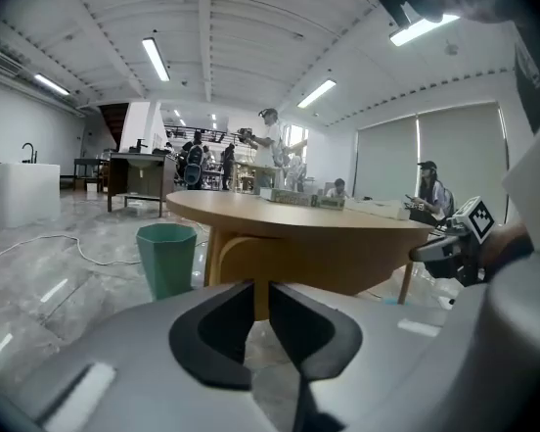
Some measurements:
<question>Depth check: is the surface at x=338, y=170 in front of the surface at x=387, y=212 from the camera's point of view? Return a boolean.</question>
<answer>false</answer>
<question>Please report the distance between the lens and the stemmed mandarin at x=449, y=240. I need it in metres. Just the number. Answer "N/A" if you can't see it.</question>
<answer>N/A</answer>
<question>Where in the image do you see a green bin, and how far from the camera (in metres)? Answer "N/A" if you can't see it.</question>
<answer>x=167, y=260, 0.43m</answer>
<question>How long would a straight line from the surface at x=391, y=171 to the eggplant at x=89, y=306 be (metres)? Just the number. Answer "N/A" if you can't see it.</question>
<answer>N/A</answer>
